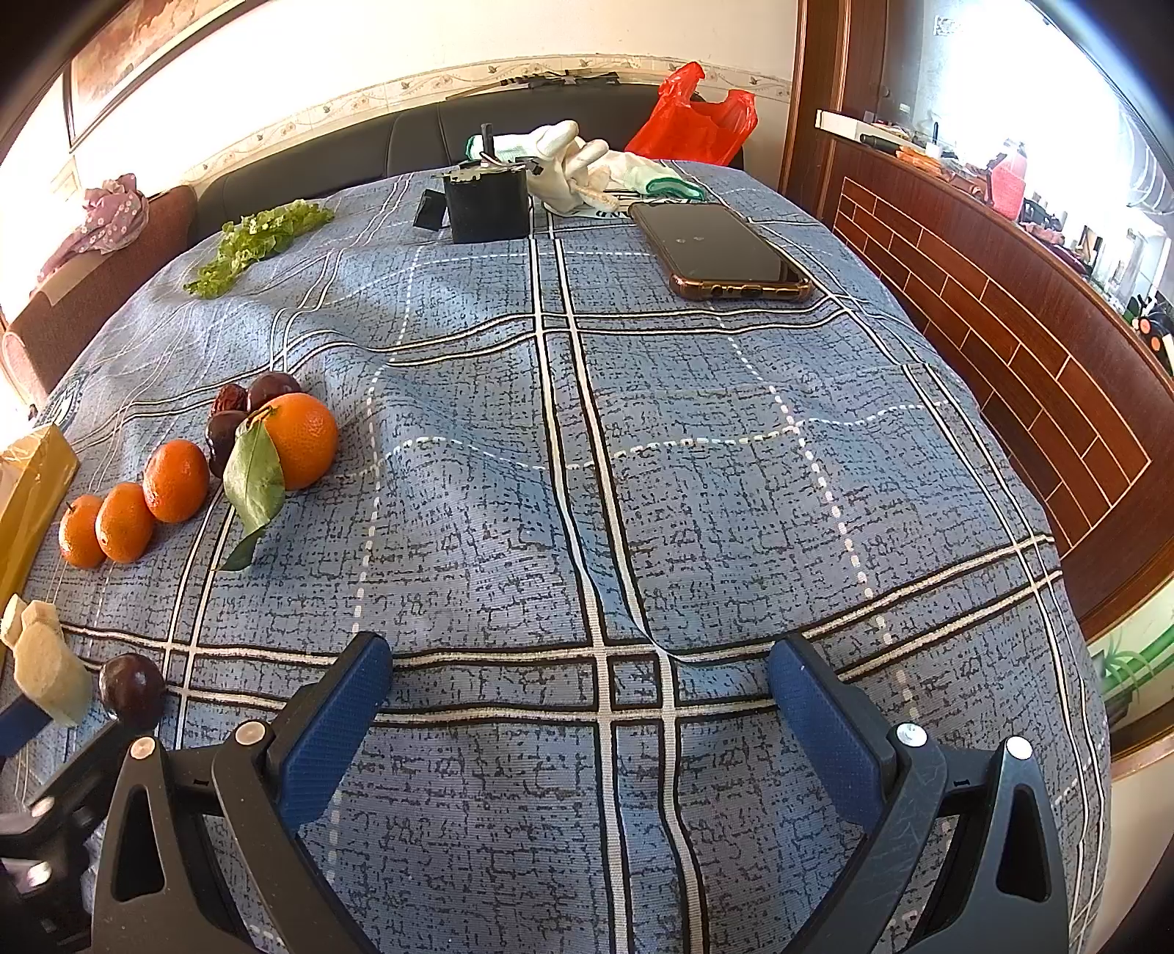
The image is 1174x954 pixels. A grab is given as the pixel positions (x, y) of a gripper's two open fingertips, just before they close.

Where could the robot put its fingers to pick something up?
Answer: [[222, 496], [368, 481]]

